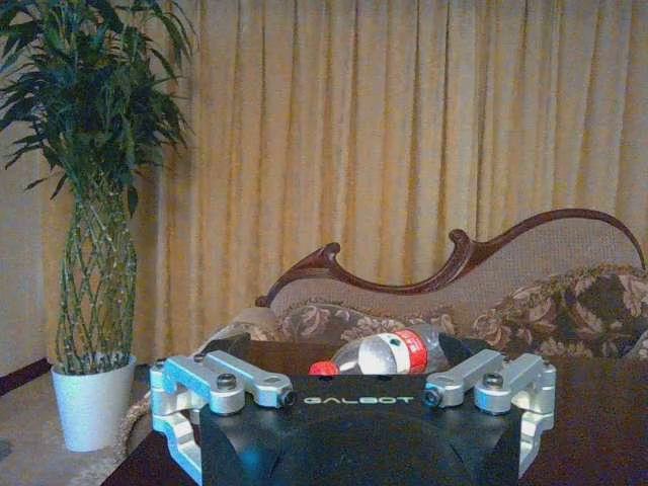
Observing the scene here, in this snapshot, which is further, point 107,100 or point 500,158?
point 500,158

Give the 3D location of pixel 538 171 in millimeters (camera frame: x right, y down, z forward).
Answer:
(1202, -435, 2251)

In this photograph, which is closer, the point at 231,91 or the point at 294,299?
the point at 294,299

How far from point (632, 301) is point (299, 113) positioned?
1806 millimetres

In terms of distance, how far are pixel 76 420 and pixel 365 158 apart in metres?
1.88

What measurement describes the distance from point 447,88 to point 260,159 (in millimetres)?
1123

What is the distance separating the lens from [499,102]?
2.23 meters

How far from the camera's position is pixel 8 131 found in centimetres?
212.5

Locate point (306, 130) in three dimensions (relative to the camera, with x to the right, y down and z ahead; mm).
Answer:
(-115, -678, 2286)

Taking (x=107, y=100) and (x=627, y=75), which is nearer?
(x=107, y=100)

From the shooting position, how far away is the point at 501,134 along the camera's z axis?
2.24 m

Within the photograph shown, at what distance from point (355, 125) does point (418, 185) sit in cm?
49.6

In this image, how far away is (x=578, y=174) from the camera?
2241 millimetres

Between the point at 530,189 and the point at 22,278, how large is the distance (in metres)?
2.97

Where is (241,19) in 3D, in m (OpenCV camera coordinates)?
(-0.487, -1.311, 2.269)

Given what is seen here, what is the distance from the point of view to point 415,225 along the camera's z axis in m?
2.27

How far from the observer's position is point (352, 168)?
7.493 feet

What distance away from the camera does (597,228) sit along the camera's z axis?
170.9cm

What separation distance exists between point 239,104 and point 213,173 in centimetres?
42.7

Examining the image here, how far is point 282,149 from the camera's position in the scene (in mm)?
2313

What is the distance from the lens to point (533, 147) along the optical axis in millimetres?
2247
